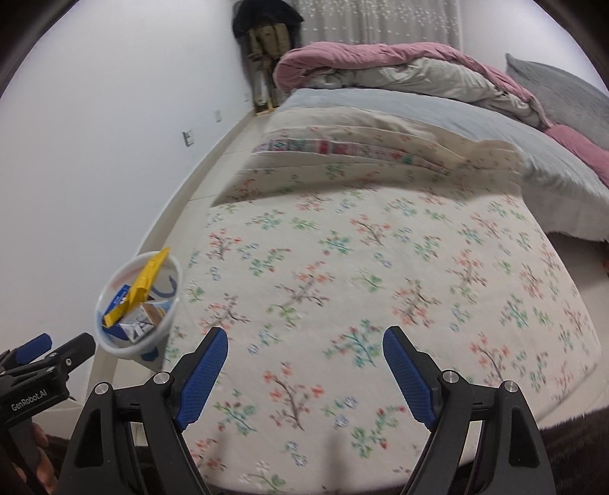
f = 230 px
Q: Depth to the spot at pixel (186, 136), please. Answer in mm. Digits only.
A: 985
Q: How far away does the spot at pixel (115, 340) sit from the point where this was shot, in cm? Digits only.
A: 26.9
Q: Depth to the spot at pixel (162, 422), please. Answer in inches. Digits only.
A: 1.9
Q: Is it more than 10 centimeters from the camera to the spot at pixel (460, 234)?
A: Yes
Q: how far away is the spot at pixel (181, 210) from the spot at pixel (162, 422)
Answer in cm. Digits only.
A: 112.6
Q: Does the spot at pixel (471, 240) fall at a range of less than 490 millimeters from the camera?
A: Yes
